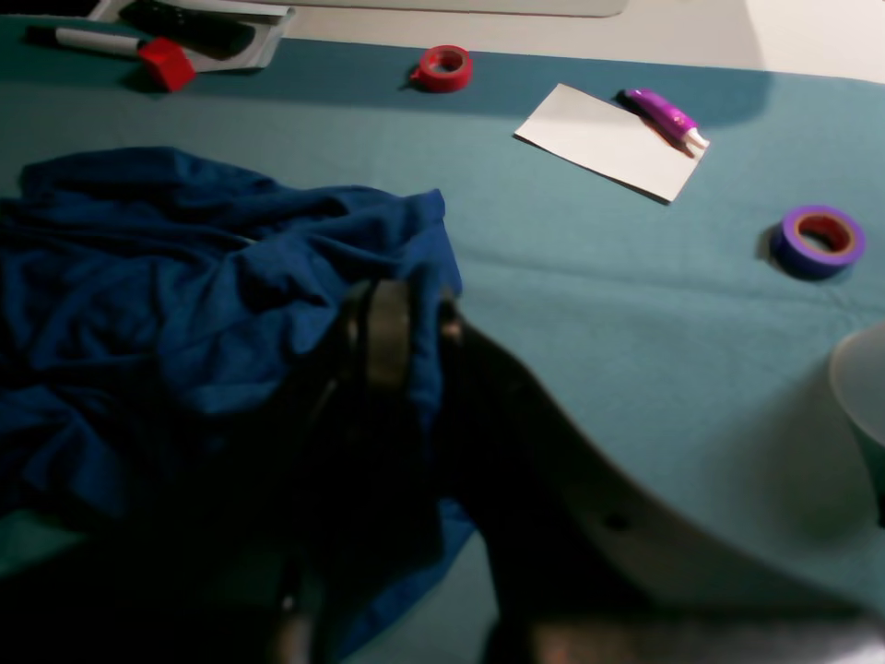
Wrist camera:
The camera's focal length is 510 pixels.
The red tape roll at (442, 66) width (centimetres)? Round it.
The red tape roll at (442, 66) has a width of 5 centimetres.
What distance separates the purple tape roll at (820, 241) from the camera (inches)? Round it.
The estimated depth of the purple tape roll at (820, 241) from the camera is 14 inches.
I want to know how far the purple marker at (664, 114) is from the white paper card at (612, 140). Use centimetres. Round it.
The vector from the purple marker at (664, 114) to the white paper card at (612, 140) has a length of 4 centimetres.
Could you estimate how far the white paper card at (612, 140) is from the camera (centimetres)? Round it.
The distance between the lens and the white paper card at (612, 140) is 40 centimetres.
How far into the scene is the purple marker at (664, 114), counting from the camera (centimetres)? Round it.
From where the picture was taken, the purple marker at (664, 114) is about 40 centimetres away.
